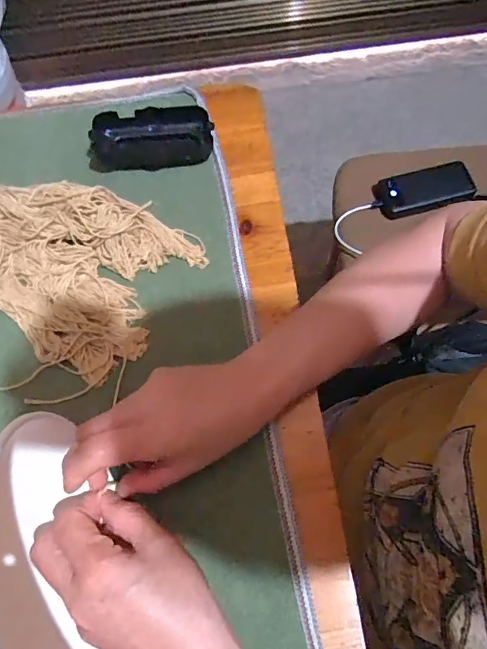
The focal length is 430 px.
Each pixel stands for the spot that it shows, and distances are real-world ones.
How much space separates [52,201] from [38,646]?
0.34m

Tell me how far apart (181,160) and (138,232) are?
0.325 ft

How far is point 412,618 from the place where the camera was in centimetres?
28.8

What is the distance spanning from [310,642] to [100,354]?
25.8 centimetres

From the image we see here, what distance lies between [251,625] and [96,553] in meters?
0.12

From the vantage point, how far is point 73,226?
37.9 cm

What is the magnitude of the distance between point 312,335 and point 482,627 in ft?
0.66

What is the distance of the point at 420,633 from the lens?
281 mm

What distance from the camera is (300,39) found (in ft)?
4.96

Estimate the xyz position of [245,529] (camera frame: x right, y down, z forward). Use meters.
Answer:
(0.002, 0.148, 0.300)

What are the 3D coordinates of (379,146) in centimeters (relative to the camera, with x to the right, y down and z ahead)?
(44.8, -58.4, 146.8)

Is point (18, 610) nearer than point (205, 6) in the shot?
Yes

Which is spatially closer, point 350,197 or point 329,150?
point 350,197

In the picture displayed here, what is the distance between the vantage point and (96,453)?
24.7 centimetres

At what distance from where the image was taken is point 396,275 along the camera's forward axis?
341 mm

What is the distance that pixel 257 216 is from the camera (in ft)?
1.37

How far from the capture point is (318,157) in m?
1.47

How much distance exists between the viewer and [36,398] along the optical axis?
0.34 metres

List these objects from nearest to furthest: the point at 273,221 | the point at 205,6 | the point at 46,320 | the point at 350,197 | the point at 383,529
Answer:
1. the point at 383,529
2. the point at 46,320
3. the point at 273,221
4. the point at 350,197
5. the point at 205,6

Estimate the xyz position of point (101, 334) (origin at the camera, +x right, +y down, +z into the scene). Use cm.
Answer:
(-11.6, 0.8, 35.2)

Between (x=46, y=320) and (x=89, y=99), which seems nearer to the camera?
(x=46, y=320)

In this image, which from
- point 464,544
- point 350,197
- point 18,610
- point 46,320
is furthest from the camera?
point 350,197

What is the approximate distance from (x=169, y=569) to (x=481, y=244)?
0.30 m
